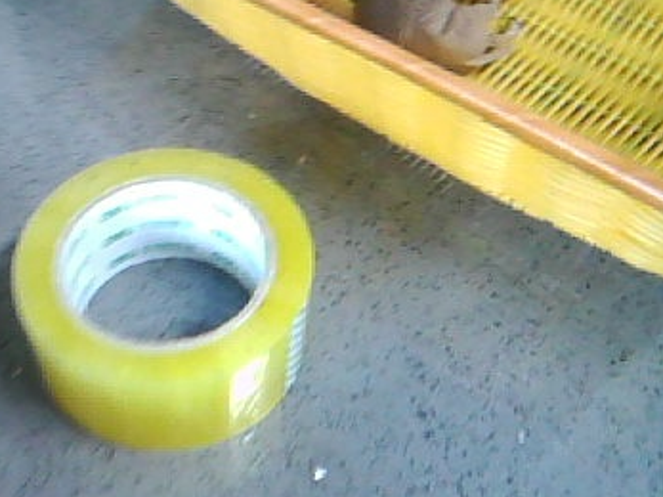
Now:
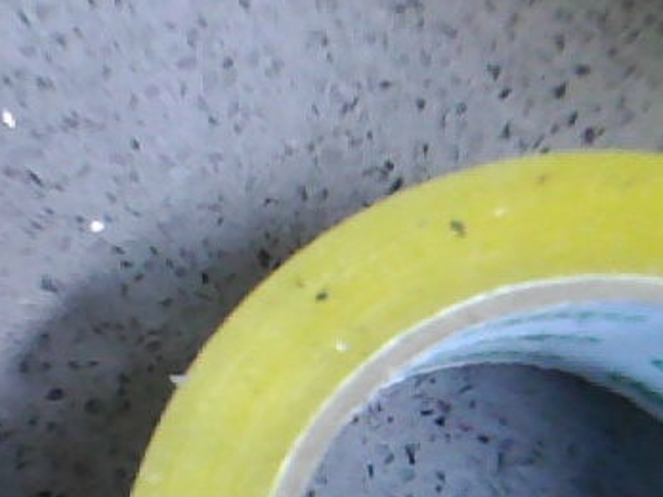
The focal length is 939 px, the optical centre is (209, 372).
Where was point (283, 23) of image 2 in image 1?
[110, 132]
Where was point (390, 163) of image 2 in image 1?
hidden
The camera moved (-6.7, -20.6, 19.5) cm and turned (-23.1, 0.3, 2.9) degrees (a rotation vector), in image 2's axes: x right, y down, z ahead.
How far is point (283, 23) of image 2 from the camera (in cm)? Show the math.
In image 1: (110, 132)
Lens distortion: small
Without the rotation = (110, 132) rotated by (23.1, -0.3, -2.9) degrees = (57, -340)
Disparity in y = -340 − 23 = -363 px
Pixels from centre = -340 − 372 = -712 px
Depth = (focal length × move down − pixels from centre × move ahead) / disparity = (939 × (-20.6) − (-712) × 19.5) / (-363) = (-19343.4 − (-13884)) / (-363) = -5459.4 / (-363) = 15.0 cm
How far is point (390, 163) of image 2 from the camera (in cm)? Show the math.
In image 1: hidden, so can't triangulate
Depth ≈ 14.7 cm
